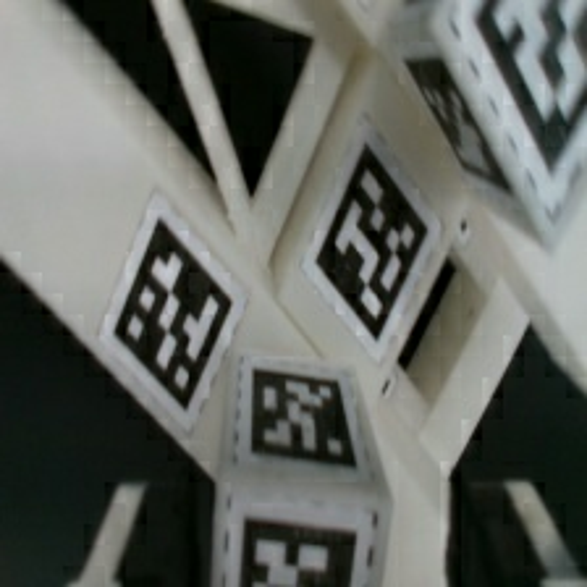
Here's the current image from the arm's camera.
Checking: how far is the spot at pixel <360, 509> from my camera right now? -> 0.072 m
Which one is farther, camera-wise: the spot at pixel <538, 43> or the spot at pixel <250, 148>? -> The spot at pixel <250, 148>
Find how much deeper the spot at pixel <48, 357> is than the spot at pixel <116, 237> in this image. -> 0.103 m
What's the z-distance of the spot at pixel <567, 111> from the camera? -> 0.068 m
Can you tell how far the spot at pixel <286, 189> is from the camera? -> 0.104 m
